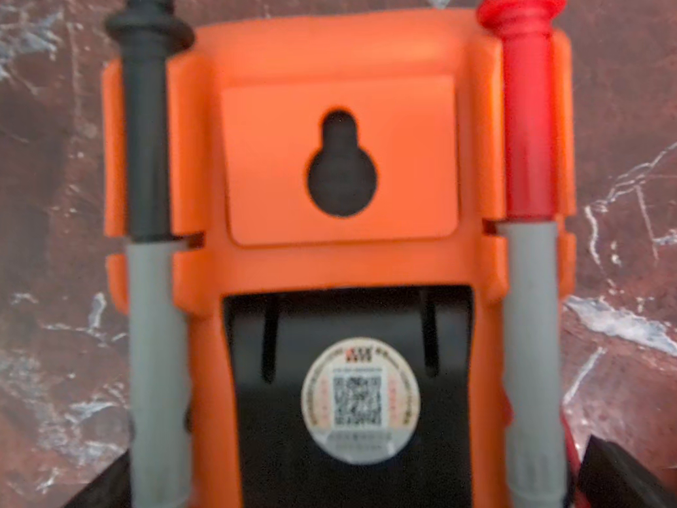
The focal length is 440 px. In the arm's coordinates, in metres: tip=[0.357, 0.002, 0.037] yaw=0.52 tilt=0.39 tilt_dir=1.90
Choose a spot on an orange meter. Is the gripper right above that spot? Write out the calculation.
Orange meter: at (340, 147)
Spot straight below the gripper: (370, 461)
Gap right in the picture ~ -0.006 m
Gap up in the picture ~ 0.062 m
Picture right, in the arm's axes = (cos(yaw), sin(yaw)) = (cos(0.52), sin(0.52)) = (0.868, 0.497)
Picture up, in the arm's axes = (-sin(yaw), cos(yaw)) = (-0.497, 0.868)
Move = gap right * picture right + gap up * picture up = -0.006 * (0.868, 0.497) + 0.062 * (-0.497, 0.868) = (-0.036, 0.051) m
Target = tip + move = (0.357, 0.002) + (-0.036, 0.051) = (0.321, 0.053) m
Length of the move = sqrt((-0.036)**2 + 0.051**2) = 0.062 m
Lined up (within 0.02 m)? 0.062 >= 0.02, so no
